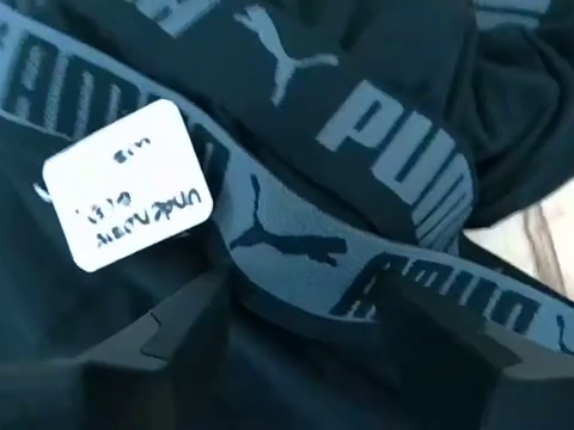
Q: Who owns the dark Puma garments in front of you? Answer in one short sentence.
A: I can't tell who owns them from a photo.
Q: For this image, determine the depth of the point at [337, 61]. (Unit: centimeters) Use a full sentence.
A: The camera sees the point at [337, 61] at a depth of 10.6 centimetres.
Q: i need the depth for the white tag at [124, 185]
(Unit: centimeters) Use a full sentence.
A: The camera's distance to the white tag at [124, 185] comes out to 10.7 centimetres.
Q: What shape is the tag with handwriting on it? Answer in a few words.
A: A rectangle with rounded corners.
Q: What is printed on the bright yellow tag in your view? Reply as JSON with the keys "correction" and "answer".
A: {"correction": "The tag is white, not yellow.", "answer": "It has dark handwriting on it, which appears upside down and seems to include the word 'underwear'."}
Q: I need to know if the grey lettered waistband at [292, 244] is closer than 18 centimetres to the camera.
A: Yes
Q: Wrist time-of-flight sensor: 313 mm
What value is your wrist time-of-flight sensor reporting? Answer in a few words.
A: 313 mm
